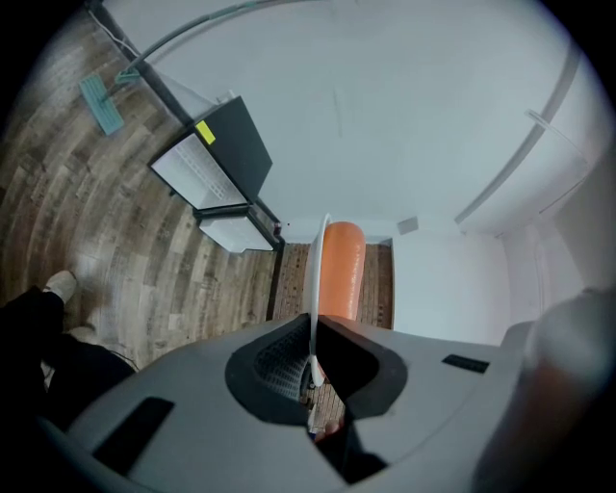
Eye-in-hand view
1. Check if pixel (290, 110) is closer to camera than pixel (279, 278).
Yes
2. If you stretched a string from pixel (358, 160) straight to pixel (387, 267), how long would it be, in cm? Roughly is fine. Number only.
119
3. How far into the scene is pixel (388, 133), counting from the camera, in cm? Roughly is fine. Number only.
58
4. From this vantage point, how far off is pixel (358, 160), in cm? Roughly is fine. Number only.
79
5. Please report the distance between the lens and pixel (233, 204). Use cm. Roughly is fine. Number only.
69
